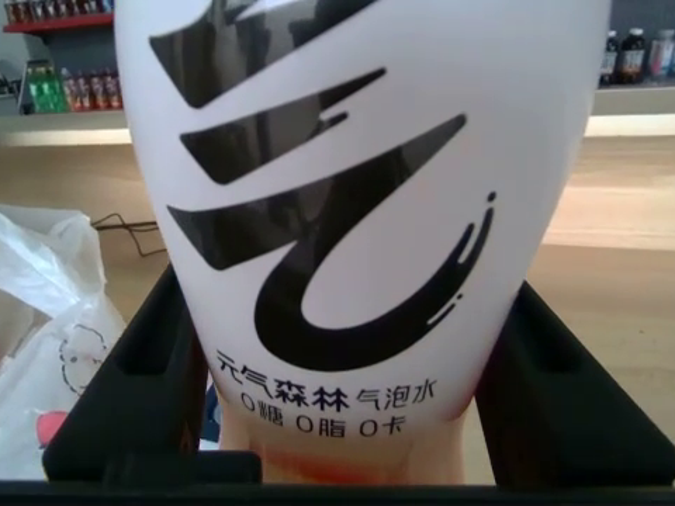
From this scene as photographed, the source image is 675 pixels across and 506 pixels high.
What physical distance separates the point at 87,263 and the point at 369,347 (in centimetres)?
41.4

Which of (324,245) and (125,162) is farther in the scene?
(125,162)

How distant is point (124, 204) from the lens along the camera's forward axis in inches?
27.45

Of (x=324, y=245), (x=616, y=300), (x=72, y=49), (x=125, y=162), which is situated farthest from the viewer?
(x=72, y=49)

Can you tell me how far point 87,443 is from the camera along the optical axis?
64 millimetres

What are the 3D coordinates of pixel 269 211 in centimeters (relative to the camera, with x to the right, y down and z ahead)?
(-0.9, -0.5, 5.9)

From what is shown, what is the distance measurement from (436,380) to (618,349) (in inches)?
15.87

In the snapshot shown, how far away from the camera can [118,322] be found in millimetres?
394

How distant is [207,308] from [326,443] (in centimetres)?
3.3

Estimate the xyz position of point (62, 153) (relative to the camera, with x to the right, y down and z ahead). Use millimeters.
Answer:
(-419, -151, 669)

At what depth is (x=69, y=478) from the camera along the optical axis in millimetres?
61

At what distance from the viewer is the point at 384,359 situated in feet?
0.236

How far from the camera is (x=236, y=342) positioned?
7.4 cm

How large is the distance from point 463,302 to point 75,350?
1.174 ft

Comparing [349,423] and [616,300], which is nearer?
[349,423]

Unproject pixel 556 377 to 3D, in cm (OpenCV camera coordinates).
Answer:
(3.5, 2.0, 7.8)

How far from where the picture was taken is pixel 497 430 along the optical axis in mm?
90

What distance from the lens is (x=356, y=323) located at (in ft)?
0.222

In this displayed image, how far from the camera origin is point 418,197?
58 millimetres

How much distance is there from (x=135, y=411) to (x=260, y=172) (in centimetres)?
4.3

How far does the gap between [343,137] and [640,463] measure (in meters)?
0.059

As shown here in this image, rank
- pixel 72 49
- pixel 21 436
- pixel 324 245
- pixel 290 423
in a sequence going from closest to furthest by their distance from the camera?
pixel 324 245
pixel 290 423
pixel 21 436
pixel 72 49

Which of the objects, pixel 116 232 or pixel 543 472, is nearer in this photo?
pixel 543 472
